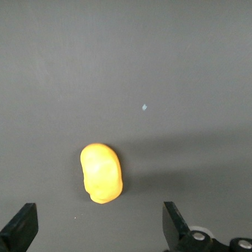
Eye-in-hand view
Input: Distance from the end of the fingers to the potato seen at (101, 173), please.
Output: 14.2 cm
